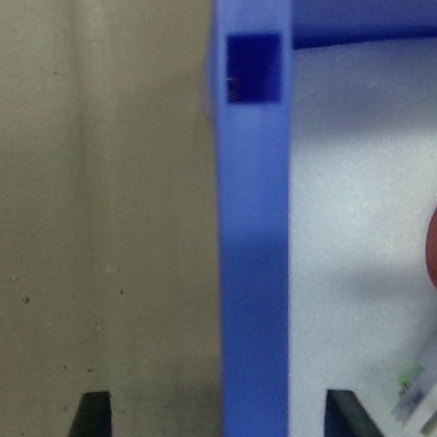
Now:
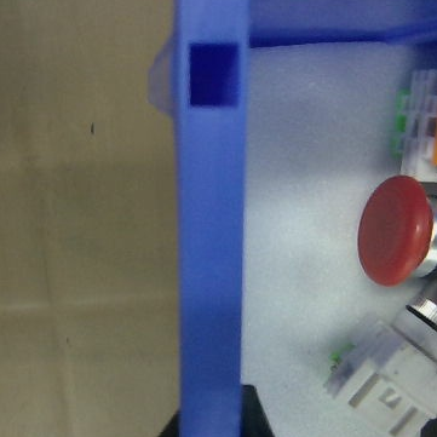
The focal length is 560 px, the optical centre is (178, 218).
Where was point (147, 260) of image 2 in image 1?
out of view
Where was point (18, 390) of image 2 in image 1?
out of view
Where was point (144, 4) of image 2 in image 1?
out of view
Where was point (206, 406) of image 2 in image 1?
moved
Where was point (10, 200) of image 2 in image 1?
out of view
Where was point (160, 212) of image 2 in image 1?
out of view
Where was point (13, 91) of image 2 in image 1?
out of view
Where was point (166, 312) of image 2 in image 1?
out of view
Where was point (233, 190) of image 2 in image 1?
moved
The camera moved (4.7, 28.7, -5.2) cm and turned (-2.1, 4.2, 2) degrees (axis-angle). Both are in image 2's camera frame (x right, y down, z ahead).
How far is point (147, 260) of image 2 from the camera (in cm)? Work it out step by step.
In image 1: out of view, so can't triangulate
Estimated depth ~ 35.9 cm
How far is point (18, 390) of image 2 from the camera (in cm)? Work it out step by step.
In image 1: out of view, so can't triangulate
Estimated depth ~ 37.6 cm
